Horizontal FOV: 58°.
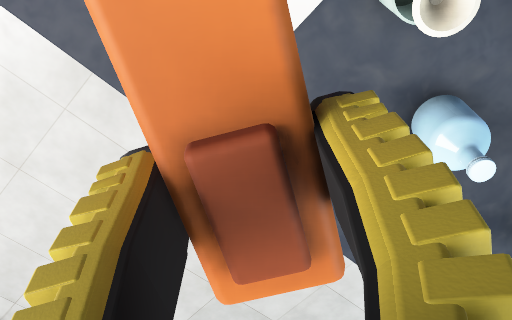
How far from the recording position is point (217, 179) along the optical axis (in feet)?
0.39

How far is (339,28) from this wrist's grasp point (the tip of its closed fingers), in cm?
45.2

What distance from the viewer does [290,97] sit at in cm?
11.5

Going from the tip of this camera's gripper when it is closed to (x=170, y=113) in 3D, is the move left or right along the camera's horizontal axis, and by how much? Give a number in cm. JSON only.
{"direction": "left", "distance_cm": 1.9}

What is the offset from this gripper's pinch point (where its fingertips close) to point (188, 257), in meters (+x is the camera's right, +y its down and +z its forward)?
(-0.260, 0.377, 1.652)

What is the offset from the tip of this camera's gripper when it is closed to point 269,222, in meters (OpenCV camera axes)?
(0.007, 0.014, -0.013)

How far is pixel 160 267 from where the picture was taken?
0.11 m

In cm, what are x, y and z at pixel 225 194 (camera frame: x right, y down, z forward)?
(-0.8, 0.9, 12.2)

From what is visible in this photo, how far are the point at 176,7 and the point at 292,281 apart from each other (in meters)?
0.09

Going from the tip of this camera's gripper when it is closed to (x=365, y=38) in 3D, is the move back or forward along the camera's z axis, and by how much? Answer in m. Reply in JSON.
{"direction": "forward", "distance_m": 0.417}

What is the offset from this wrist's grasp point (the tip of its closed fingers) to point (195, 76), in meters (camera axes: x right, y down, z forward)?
(-0.012, -0.023, -0.029)

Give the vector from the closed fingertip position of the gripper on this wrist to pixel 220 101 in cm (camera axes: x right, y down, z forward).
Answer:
(-0.6, -1.8, -2.6)

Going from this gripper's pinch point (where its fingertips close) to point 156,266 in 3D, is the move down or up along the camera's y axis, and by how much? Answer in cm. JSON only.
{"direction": "down", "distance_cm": 2.3}

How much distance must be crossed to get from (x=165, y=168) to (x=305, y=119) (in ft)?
0.13

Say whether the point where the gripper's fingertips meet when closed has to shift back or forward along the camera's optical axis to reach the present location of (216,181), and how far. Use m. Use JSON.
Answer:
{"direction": "back", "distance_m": 0.021}

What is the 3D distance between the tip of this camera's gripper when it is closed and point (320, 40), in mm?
449

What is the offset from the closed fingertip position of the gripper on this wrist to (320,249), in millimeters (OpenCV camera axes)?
(23, 25, 1)

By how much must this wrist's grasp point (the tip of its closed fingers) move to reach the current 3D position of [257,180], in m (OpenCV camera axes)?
(0.003, 0.002, -0.020)

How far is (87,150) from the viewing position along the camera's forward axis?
153.1cm

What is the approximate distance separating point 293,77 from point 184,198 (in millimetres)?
46
